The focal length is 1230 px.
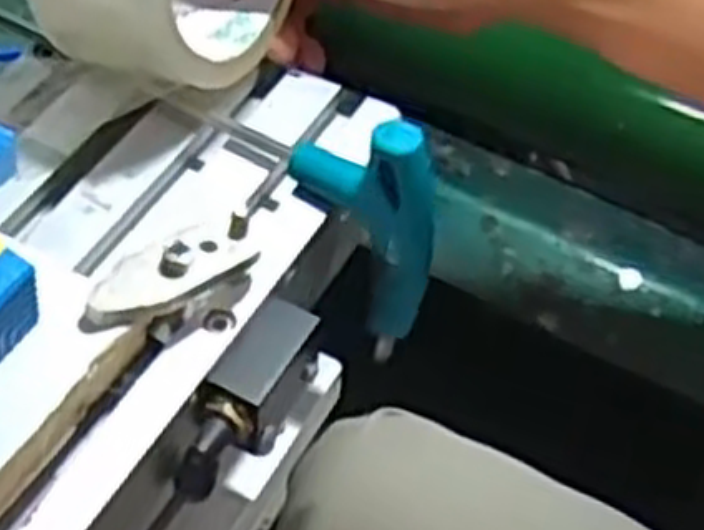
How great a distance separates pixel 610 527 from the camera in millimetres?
526

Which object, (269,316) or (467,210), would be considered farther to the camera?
(467,210)

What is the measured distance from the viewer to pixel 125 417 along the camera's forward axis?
34.4 centimetres

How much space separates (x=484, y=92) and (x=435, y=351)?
0.144 metres

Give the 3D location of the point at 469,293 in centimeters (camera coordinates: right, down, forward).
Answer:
(6.4, 1.5, 67.8)

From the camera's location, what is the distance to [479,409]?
0.672 metres

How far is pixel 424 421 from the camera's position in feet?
1.807

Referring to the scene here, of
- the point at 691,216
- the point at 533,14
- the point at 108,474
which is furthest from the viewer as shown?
the point at 691,216

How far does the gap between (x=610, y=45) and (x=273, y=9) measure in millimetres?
117

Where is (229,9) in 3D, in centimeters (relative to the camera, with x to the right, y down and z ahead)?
(-4.2, -8.8, 41.9)

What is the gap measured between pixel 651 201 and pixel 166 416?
414 mm

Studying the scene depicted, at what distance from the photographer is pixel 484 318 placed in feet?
2.210

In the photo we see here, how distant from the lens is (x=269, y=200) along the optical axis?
0.406 meters

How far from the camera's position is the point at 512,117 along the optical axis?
68.1 cm

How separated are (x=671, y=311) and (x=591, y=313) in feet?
0.135

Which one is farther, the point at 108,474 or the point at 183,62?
the point at 183,62

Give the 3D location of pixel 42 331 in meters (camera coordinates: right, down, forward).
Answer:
(-0.085, 0.018, 0.333)

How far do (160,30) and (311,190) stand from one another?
0.069 meters

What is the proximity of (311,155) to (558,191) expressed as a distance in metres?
0.332

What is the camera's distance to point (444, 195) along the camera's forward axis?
0.693m

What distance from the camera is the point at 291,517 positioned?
0.521 m

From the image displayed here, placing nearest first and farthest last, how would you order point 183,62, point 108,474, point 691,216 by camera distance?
1. point 108,474
2. point 183,62
3. point 691,216
